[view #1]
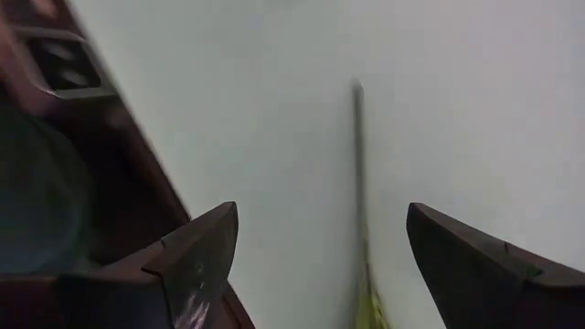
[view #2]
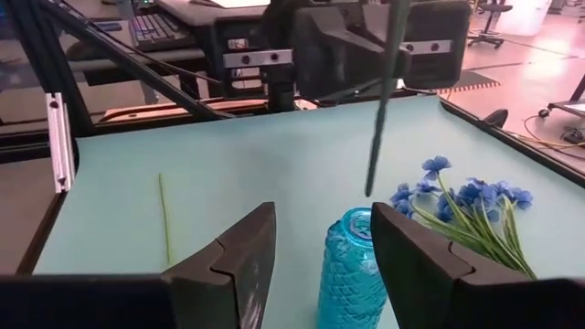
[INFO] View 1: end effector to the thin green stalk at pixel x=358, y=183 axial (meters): 0.067
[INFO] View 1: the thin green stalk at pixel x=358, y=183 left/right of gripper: right
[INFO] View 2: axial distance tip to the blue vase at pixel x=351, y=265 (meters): 0.058
